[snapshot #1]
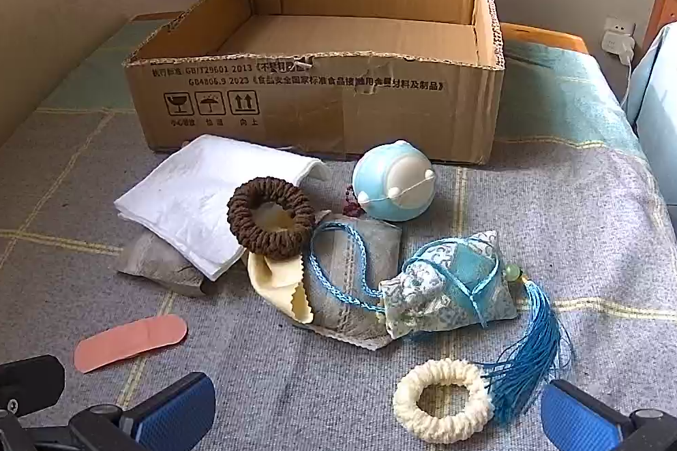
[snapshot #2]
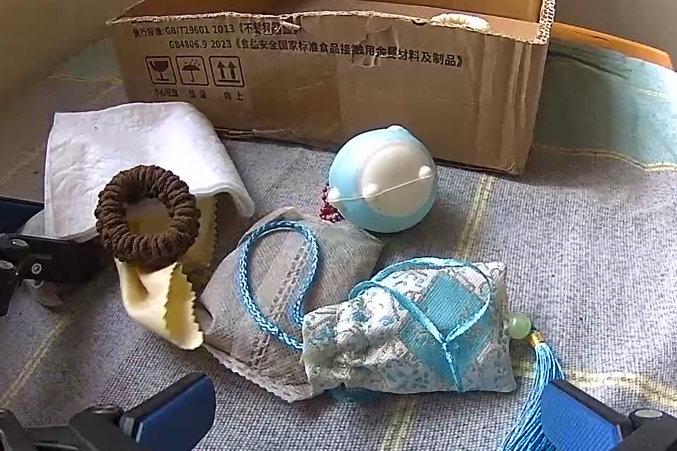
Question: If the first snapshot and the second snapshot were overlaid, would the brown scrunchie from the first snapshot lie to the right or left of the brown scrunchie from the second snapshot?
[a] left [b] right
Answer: b

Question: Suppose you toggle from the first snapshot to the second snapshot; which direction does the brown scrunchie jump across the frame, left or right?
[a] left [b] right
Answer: a

